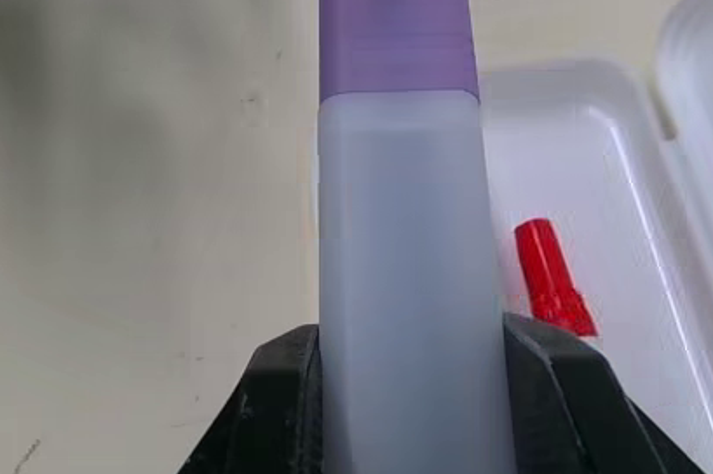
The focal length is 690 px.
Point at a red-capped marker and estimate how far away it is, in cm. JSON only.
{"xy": [553, 279], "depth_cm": 16.9}
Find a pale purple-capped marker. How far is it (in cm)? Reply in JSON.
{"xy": [403, 286], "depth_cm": 9.0}
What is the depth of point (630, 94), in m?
0.200
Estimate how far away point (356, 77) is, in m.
0.101
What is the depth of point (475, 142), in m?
0.098
